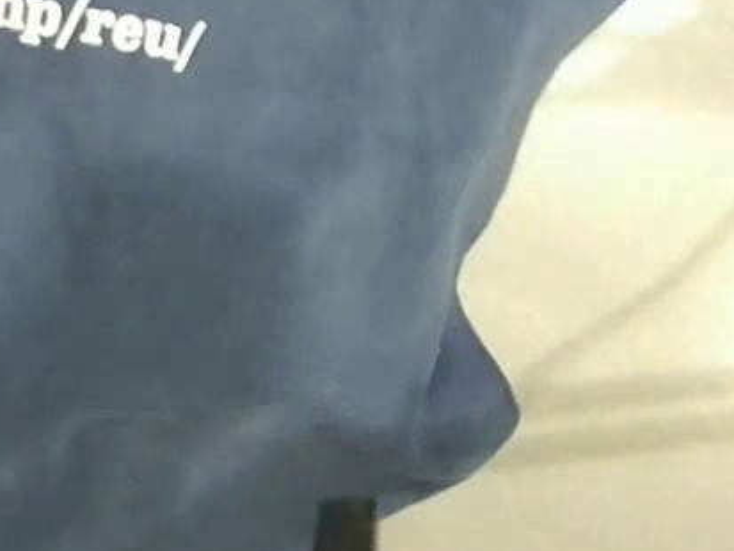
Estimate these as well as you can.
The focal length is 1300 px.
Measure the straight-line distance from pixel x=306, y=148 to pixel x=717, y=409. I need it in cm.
20.4 centimetres.

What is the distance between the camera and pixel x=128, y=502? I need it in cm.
34.1 centimetres.

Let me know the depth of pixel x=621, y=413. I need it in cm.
44.0 centimetres.

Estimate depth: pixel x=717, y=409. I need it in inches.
17.8 inches.

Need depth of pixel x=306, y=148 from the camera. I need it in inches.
12.8 inches.

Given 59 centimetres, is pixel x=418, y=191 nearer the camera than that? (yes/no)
Yes.

